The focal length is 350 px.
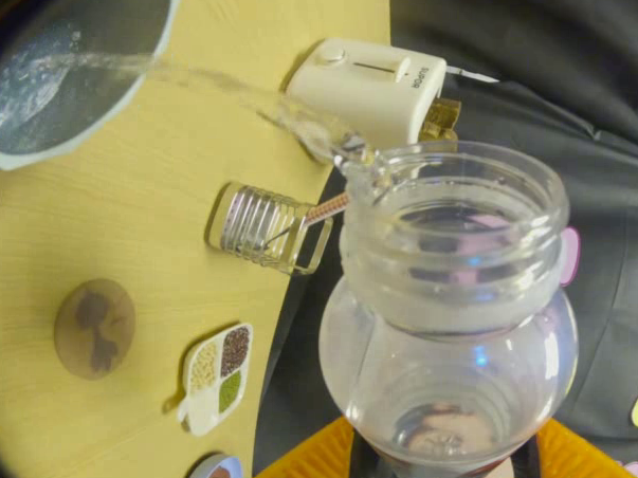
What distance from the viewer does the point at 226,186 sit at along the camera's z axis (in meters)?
0.395

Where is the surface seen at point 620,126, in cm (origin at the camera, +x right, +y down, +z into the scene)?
(81.4, -42.9, 68.0)

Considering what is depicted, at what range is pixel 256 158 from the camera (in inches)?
16.88

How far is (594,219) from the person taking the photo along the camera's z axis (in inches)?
27.04

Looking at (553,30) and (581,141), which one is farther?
(581,141)

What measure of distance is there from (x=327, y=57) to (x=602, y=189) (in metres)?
0.819

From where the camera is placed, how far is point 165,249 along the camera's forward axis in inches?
12.89

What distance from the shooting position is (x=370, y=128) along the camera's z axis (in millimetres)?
392

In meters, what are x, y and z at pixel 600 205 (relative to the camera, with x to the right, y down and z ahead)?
(0.719, -0.129, 0.693)

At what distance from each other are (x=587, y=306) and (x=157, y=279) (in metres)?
0.869

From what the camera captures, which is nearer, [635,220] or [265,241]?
[265,241]

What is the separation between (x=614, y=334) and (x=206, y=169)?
36.78 inches

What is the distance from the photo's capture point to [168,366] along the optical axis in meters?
0.354

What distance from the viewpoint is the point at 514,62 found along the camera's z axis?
73.8 centimetres

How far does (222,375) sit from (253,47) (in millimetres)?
449

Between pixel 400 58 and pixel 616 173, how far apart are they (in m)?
0.797

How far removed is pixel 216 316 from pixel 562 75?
1018mm

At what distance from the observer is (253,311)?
54.0cm

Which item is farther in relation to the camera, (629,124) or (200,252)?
(629,124)

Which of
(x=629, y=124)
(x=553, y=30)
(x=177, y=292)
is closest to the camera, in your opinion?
(x=177, y=292)

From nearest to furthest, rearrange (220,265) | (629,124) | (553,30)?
(220,265) < (553,30) < (629,124)

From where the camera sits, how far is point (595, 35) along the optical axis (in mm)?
512

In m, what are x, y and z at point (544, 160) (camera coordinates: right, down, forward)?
(0.572, -0.264, 0.763)
